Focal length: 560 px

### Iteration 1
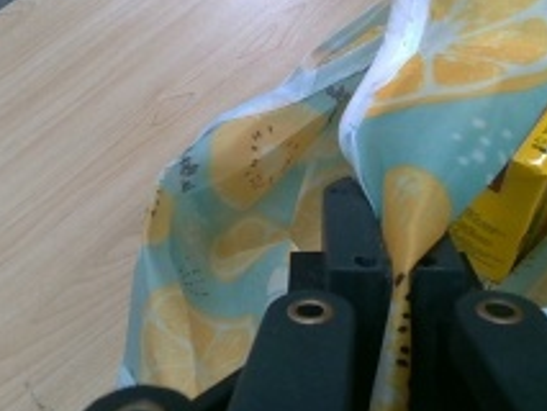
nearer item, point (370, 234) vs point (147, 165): point (370, 234)
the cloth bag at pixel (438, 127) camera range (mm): 92
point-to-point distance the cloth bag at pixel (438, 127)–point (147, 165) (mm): 253
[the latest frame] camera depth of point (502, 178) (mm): 172

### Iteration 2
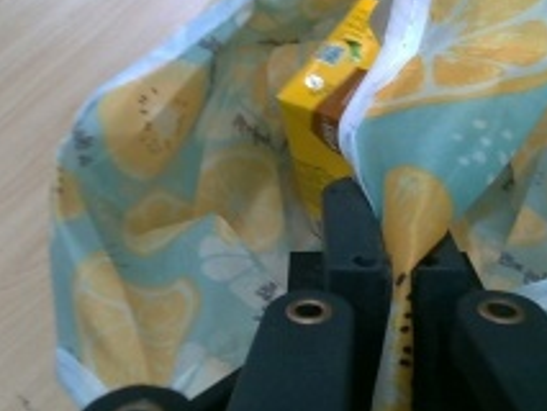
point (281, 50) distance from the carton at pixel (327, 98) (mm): 34
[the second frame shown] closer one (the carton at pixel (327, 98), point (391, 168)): point (391, 168)

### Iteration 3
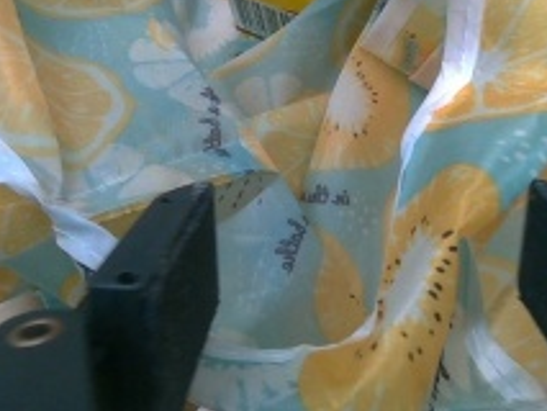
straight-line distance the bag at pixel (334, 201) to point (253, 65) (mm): 60
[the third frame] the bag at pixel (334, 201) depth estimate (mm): 153

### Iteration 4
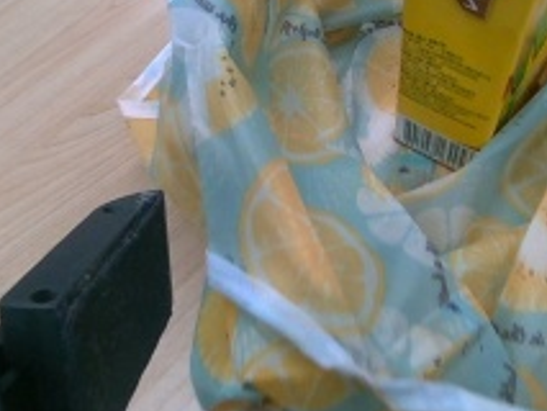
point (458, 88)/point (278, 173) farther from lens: point (458, 88)
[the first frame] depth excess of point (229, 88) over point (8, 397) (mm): 73
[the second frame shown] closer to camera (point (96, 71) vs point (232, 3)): point (232, 3)
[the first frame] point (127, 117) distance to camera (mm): 347
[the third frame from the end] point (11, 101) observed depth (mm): 395
